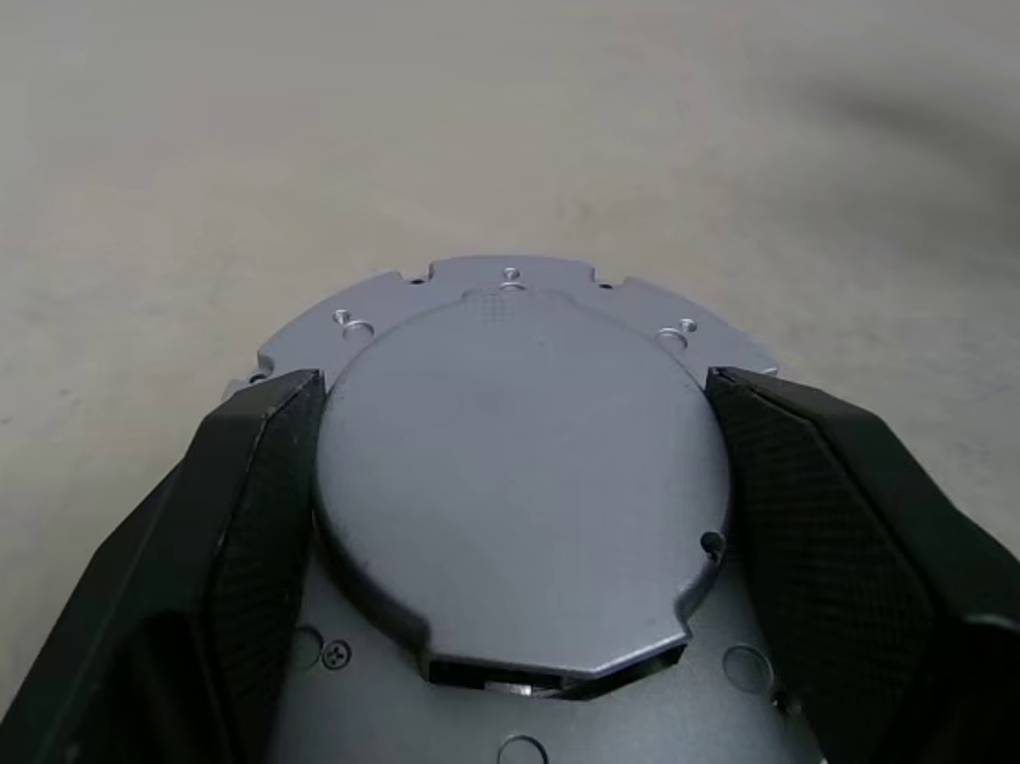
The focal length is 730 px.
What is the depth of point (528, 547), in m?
0.08
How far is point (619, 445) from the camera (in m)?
0.09
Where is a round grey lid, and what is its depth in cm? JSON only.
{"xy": [510, 474], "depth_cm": 8.4}
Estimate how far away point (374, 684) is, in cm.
7.5
